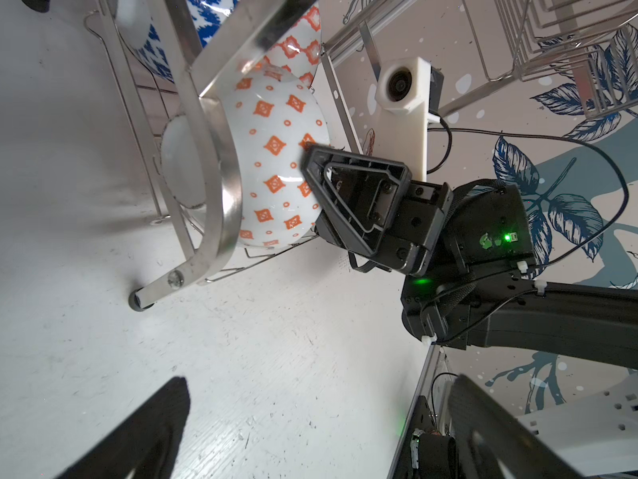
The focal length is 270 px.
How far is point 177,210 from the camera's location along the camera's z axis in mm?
159

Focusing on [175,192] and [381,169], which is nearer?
[175,192]

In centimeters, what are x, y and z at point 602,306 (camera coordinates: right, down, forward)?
(23.8, 5.3, 22.8)

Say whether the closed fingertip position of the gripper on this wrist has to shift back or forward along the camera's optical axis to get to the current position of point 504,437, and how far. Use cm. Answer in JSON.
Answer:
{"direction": "back", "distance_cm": 2.6}

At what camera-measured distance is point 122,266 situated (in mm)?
203

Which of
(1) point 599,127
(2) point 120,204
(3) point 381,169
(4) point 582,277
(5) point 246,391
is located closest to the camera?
(3) point 381,169

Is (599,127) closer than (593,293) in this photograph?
No

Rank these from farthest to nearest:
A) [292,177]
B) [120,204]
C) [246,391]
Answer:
[246,391] → [120,204] → [292,177]

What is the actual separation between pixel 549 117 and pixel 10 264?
29.18 inches

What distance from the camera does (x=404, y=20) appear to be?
1.945 ft

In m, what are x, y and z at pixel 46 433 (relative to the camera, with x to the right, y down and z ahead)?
(-0.157, 0.104, 0.155)

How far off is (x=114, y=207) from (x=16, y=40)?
12.2 cm

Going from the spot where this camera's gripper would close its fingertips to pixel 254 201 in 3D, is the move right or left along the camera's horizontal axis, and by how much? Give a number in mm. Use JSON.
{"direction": "left", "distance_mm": 34}

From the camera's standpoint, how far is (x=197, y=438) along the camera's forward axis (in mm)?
216

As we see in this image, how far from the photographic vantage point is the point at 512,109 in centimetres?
52.9

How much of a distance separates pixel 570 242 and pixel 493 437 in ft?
2.10

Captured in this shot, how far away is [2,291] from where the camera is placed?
15.4 cm

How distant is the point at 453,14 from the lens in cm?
54.3

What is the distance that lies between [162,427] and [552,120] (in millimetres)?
692

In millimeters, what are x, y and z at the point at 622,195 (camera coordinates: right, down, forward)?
(537, -73, 477)

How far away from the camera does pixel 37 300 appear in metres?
0.16

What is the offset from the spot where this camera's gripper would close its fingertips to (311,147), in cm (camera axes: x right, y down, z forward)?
(-0.3, -9.5, 5.0)

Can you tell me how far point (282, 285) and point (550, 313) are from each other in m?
0.26

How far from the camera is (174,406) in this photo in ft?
0.28

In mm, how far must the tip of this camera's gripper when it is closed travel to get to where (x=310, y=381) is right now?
256

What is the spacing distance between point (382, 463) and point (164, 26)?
507 mm
